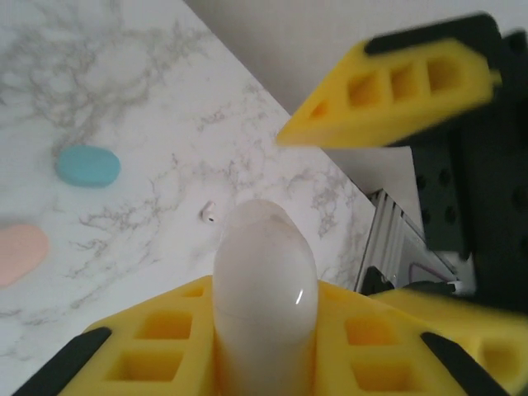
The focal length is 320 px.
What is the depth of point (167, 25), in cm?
51.8
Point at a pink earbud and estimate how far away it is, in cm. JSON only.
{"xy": [16, 252], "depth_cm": 26.6}
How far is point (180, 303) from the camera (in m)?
0.070
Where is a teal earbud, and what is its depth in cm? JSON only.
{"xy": [87, 166], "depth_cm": 33.0}
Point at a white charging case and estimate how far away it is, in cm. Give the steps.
Location: (264, 276)
Edges: (213, 297), (318, 297)
Size in pixels = 318 - 213 = 105 px
True size ≈ 2.0 cm
Distance from the camera = focal length · true size / size in pixels = 320 · 2.0 / 105 = 6.1 cm
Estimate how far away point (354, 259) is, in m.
0.569
